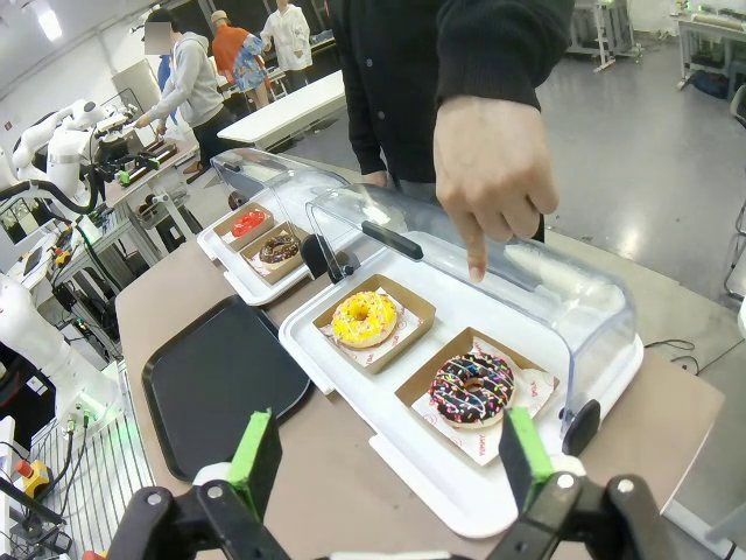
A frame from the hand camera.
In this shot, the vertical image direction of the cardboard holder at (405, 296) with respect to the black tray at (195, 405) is up.
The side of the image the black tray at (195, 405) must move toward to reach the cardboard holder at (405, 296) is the right.
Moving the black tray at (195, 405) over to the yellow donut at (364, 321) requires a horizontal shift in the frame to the right.
